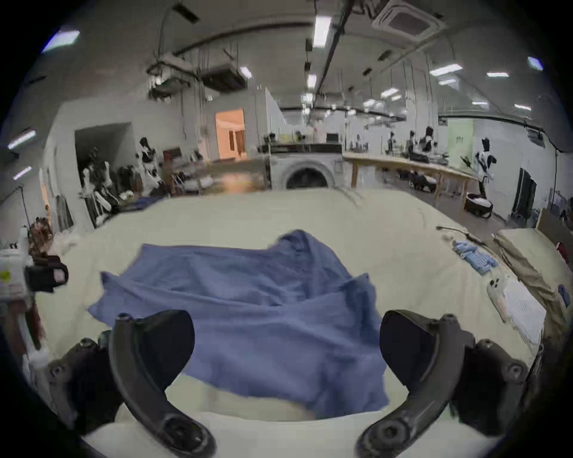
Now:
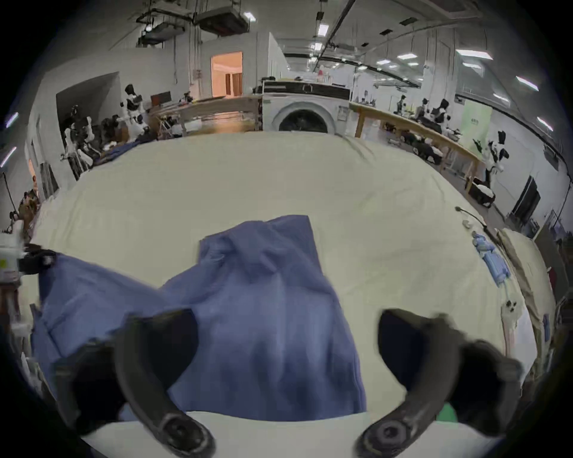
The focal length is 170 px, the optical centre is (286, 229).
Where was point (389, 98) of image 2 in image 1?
[379, 138]
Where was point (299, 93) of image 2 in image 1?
[299, 152]
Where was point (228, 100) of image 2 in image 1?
[238, 162]
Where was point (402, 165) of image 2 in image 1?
[389, 204]
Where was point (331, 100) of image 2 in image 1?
[327, 156]
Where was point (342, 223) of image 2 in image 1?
[342, 251]
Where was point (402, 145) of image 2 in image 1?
[397, 182]
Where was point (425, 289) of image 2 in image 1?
[404, 282]
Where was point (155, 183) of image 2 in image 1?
[199, 232]
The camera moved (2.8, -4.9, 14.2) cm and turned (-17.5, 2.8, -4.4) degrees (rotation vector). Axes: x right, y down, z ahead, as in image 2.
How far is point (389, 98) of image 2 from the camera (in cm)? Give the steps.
Same point in image 1: (379, 138)
Lens distortion: too large to triangulate
Estimated depth: about 446.0 cm
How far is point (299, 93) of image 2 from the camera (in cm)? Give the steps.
Same point in image 1: (299, 152)
Lens distortion: too large to triangulate
Estimated depth: about 86.3 cm
